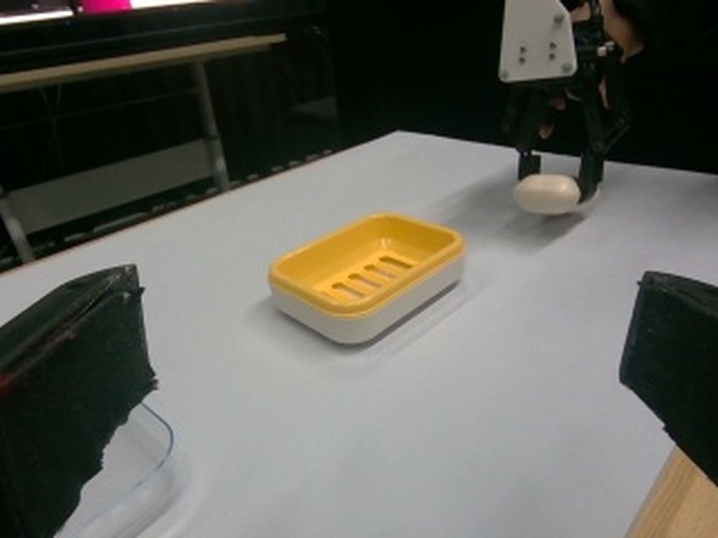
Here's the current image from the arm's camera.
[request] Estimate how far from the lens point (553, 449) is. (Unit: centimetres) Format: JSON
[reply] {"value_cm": 23}
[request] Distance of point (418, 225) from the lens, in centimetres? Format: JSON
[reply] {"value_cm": 39}
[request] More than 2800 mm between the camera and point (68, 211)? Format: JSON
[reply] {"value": false}
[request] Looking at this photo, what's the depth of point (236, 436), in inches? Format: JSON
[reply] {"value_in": 10}
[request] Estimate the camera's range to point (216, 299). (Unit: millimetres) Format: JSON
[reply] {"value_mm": 378}
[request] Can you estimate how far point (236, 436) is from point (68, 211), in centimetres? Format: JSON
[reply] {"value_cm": 185}
